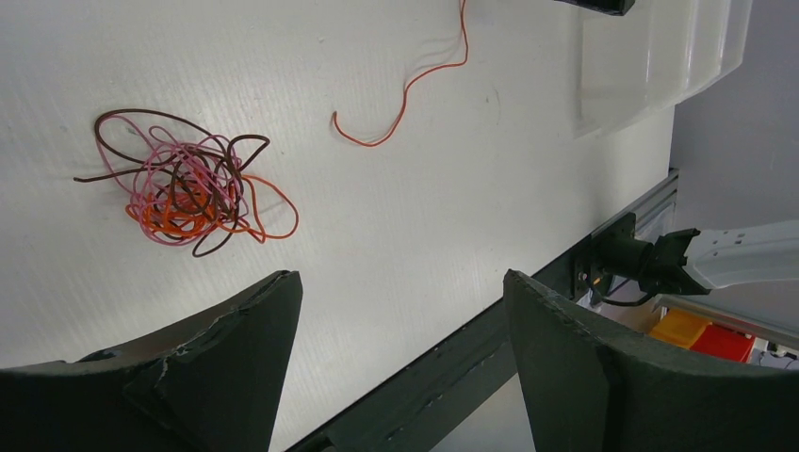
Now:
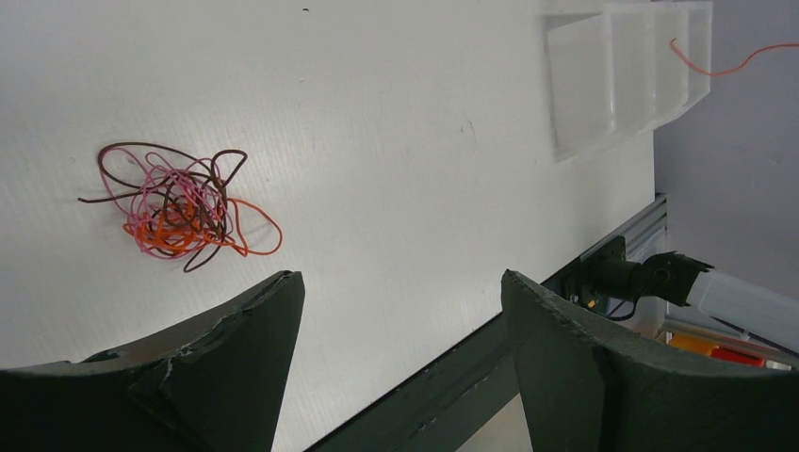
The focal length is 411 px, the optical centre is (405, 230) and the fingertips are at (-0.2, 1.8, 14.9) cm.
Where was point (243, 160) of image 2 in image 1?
[264, 145]
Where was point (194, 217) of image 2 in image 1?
[207, 204]
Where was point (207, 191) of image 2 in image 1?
[221, 175]
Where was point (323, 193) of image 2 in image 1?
[341, 168]
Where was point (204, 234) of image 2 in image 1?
[216, 218]
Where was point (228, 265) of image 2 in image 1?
[240, 248]
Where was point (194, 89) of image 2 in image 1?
[202, 49]
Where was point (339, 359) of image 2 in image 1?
[352, 340]
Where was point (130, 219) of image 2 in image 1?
[133, 200]
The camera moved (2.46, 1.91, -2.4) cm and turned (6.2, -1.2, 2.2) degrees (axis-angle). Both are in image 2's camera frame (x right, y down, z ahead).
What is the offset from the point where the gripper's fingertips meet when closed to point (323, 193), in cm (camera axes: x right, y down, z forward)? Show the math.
Match in image 1: (341, 168)
Lens distortion: small
Without the rotation = (341, 168) rotated by (-6.2, 1.2, -2.2) degrees = (349, 215)
Disparity in x = 349 - 323 = 26 px
Pixels from centre = 349 - 405 = -56 px
Depth = (focal length * move right - pixels from centre * move ahead) / disparity = (411 * 2.46 - (-56) * (-2.4)) / 26 = (1011.06 - 134.4) / 26 = 876.66 / 26 = 33.7 cm
Right of the camera = (x - centre x) * depth / focal length = (323 - 405) * 33.7 / 411 = -6.7 cm
Down from the camera = (y - centre y) * depth / focal length = (193 - 230) * 33.7 / 411 = -3.0 cm
From the fingertips = (right, down, depth) - fingertips = (-6.7, -3.0, 33.7) - (-0.2, 1.8, 14.9) = (-6.5, -4.8, 18.8) cm
Between the fingers? no
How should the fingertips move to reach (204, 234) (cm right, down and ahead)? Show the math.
Match in image 1: (216, 218)
Lens distortion: small
Without the rotation = (216, 218) rotated by (-6.2, 1.2, -2.2) degrees = (226, 270)
Disparity in y = 270 - 234 = 36 px
Pixels from centre = 270 - 230 = 40 px
Depth = (focal length * move down - pixels from centre * move ahead) / disparity = (411 * 1.91 - 40 * (-2.4)) / 36 = (785.01 - (-96)) / 36 = 881.01 / 36 = 24.5 cm
Right of the camera = (x - centre x) * depth / focal length = (204 - 405) * 24.5 / 411 = -12.0 cm
Down from the camera = (y - centre y) * depth / focal length = (234 - 230) * 24.5 / 411 = 0.2 cm
From the fingertips = (right, down, depth) - fingertips = (-12.0, 0.2, 24.5) - (-0.2, 1.8, 14.9) = (-11.8, -1.6, 9.6) cm
Between the fingers? no
